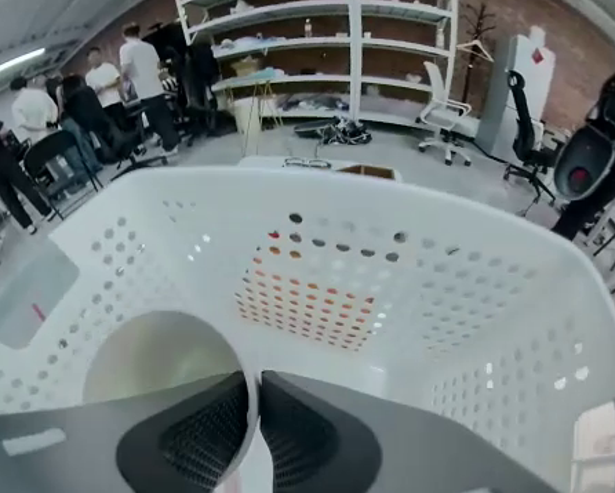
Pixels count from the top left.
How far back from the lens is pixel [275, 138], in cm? 214.7
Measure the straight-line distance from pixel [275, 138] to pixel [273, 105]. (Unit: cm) 76.6
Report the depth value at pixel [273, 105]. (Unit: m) 2.489
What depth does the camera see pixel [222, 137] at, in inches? 95.5
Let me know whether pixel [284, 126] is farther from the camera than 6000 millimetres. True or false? false
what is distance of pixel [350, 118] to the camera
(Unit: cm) 232.9
